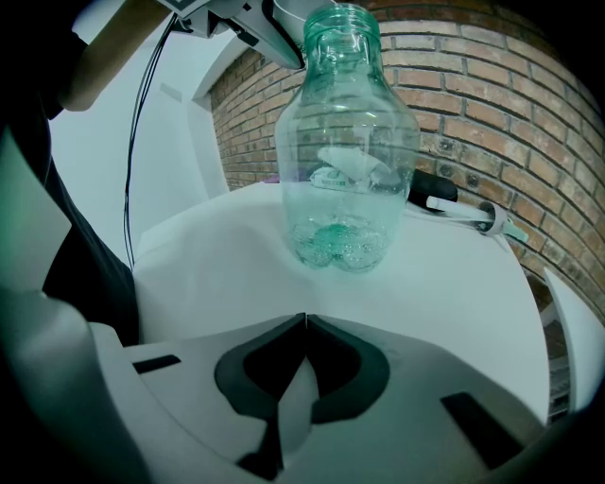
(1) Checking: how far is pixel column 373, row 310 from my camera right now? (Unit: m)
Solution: 0.110 metres
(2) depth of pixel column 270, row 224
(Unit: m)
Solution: 0.235 metres
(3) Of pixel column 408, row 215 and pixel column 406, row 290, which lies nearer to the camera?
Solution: pixel column 406, row 290
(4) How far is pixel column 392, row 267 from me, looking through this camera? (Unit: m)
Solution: 0.142 metres
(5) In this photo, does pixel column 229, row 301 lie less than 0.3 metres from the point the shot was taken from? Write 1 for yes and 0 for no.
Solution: 1
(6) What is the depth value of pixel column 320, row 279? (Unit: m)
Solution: 0.140 metres
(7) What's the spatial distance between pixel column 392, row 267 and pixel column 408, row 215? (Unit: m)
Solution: 0.156 metres
